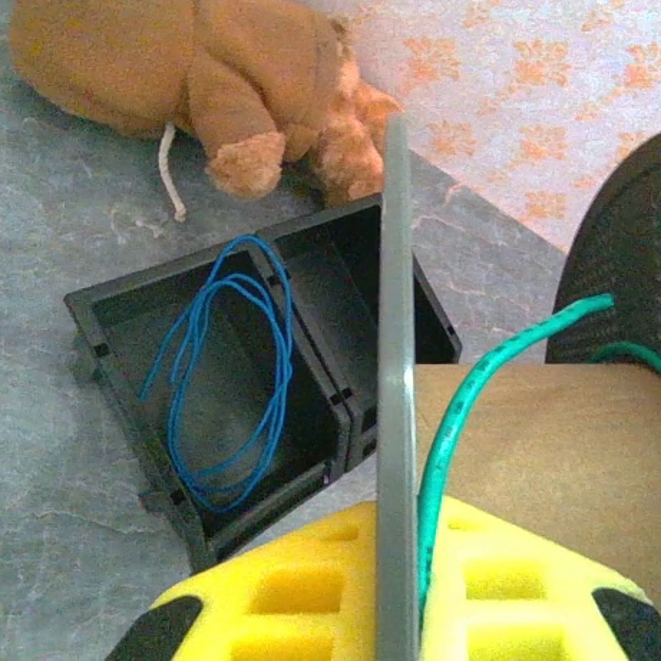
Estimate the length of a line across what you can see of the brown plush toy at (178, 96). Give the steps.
Actual size ≈ 26.9 cm
Edge pixels: (45, 96), (389, 96)
Apparent size = 389 - 45 = 344 px
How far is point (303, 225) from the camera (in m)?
0.397
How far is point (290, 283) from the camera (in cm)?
37.7
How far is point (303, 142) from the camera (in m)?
0.423
